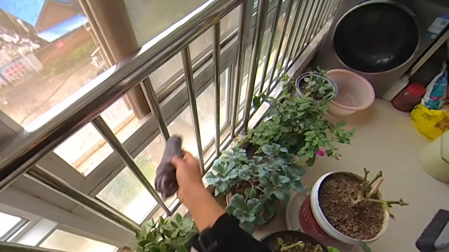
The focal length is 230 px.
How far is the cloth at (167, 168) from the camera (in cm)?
51.7
